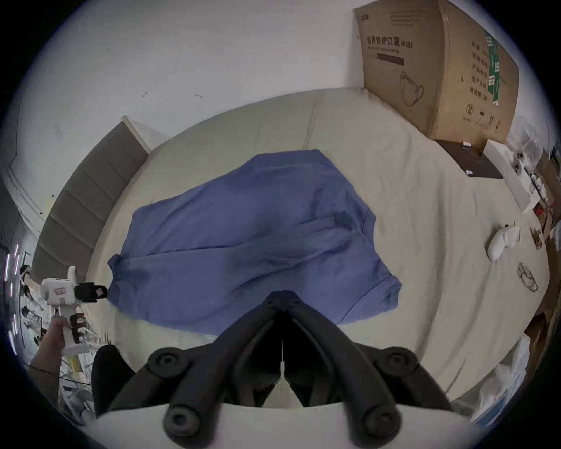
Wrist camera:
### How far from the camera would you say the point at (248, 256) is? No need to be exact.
25 cm.

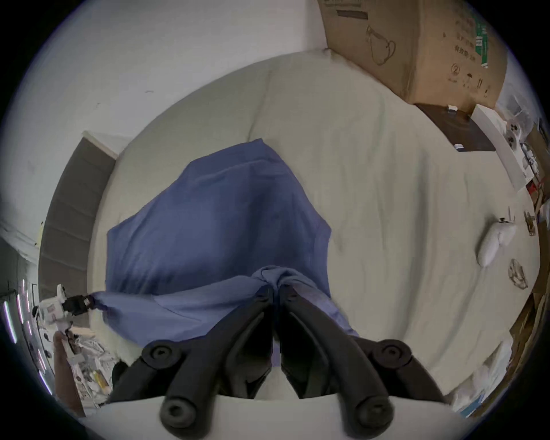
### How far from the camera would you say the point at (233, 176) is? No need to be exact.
26 cm.

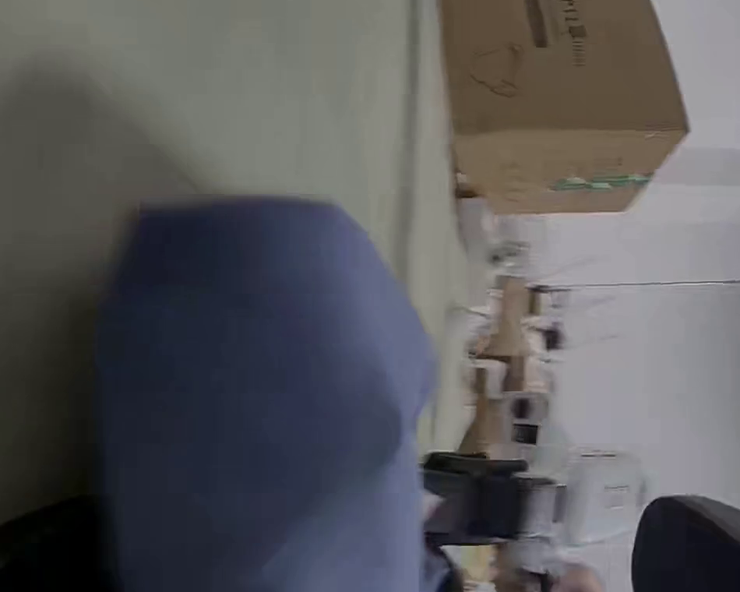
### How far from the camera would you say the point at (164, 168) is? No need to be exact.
9 cm.

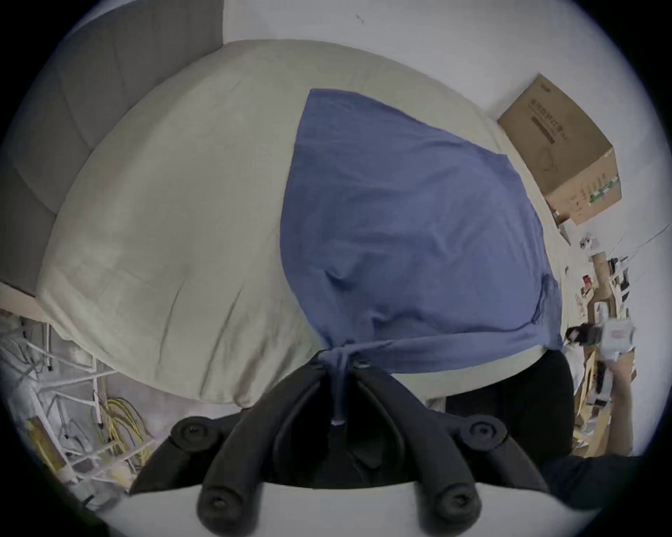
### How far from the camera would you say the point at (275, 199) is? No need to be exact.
19 cm.

